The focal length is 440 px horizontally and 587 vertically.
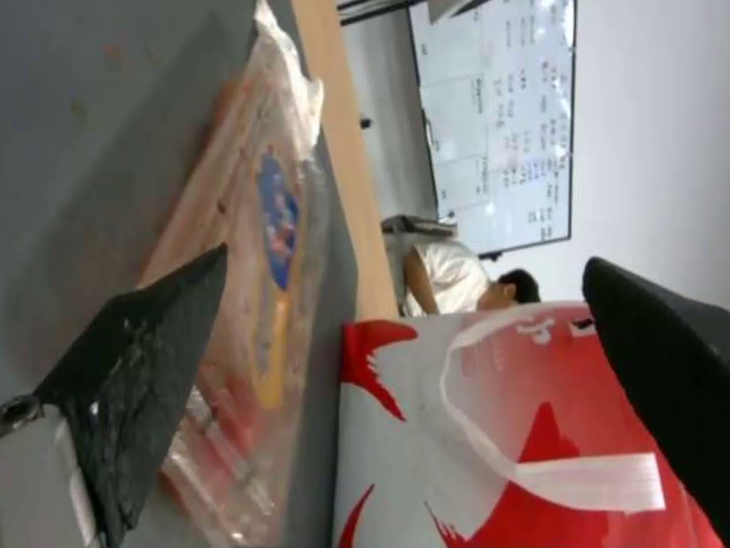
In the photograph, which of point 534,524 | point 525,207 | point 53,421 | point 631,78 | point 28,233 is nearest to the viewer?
point 53,421

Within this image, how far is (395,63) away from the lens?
278.9cm

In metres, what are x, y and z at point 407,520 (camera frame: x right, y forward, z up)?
(0.032, 0.325, -0.138)

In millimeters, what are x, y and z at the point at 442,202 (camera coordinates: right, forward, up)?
(580, 3247, 403)

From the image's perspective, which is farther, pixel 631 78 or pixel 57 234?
pixel 631 78

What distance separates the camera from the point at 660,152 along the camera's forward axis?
2.731 meters

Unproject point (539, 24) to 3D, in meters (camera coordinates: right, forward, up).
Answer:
(0.996, 2.451, 1.068)

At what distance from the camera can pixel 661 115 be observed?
2.614 metres

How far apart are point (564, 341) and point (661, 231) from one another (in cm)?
332.7

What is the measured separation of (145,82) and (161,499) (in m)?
0.139

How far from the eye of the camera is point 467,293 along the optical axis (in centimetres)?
225.8

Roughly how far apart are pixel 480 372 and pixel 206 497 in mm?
221

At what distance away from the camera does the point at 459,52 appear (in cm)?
259.1

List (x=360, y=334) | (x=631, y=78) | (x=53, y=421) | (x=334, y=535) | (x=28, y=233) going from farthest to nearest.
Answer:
1. (x=631, y=78)
2. (x=360, y=334)
3. (x=334, y=535)
4. (x=28, y=233)
5. (x=53, y=421)

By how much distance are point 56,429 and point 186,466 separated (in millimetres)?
109

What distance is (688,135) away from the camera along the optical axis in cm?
265.8

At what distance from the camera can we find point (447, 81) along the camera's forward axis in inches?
106.13

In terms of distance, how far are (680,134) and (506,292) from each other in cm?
147.5

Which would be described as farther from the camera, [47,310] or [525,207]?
[525,207]

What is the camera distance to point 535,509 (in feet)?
0.888

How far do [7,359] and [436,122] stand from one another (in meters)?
2.899

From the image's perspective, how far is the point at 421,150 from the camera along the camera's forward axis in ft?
10.334
